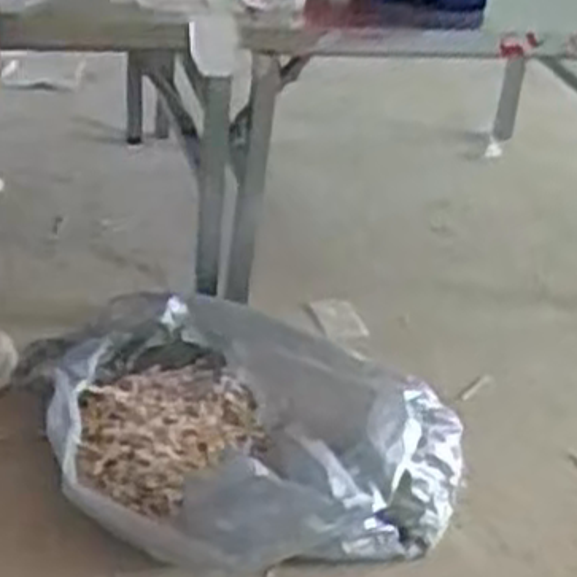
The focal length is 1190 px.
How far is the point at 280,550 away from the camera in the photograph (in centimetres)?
127.2

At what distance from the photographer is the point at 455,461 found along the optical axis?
1.430 meters

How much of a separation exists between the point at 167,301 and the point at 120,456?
0.239 meters

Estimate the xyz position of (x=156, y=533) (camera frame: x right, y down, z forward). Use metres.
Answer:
(-0.147, 0.272, 1.301)

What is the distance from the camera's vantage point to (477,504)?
4.863 feet

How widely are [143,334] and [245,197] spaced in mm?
252

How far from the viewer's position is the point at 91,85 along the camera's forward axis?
2181 millimetres

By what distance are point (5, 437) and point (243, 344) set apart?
1.061 ft

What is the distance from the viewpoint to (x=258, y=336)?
4.911ft

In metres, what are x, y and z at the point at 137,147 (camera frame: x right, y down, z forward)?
(-0.274, -0.255, 2.167)

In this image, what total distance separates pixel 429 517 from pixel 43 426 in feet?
1.553

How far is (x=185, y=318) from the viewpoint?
1524 mm

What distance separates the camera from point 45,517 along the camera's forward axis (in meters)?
1.355

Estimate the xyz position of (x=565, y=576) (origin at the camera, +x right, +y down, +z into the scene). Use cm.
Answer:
(33.1, 34.5, 141.8)

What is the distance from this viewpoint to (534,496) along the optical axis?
1.524m

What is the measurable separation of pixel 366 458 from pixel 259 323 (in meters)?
0.257

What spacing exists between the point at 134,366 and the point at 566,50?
2.433 feet

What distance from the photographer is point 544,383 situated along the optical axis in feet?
5.833
